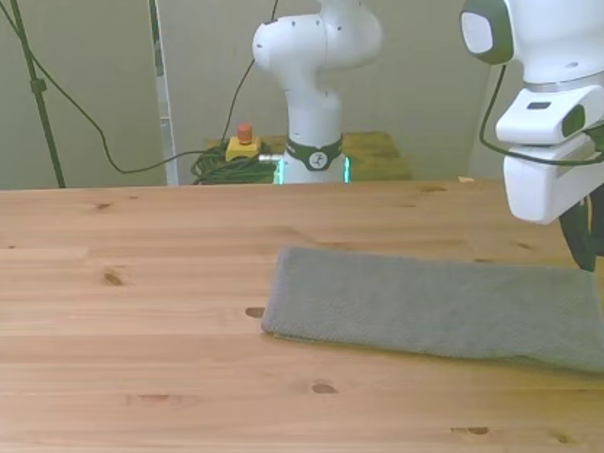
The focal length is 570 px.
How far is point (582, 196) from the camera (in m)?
0.59
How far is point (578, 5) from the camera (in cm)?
49.8
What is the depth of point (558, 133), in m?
0.52
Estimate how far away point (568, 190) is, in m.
0.56
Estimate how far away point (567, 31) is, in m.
0.51
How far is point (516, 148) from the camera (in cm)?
55.4
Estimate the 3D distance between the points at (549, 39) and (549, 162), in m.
0.11
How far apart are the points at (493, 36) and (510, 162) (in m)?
0.13
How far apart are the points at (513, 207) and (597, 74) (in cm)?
14.0
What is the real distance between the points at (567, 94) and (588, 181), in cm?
10.0
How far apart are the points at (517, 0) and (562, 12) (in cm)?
4.5
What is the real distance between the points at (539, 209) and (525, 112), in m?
0.09
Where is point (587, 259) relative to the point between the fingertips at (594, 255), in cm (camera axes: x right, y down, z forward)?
-1.5, 0.4, -1.1
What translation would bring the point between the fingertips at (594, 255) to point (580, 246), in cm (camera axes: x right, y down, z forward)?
-2.5, -1.0, -1.5
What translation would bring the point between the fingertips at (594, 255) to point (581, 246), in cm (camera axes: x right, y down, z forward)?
-2.5, -1.0, -1.6
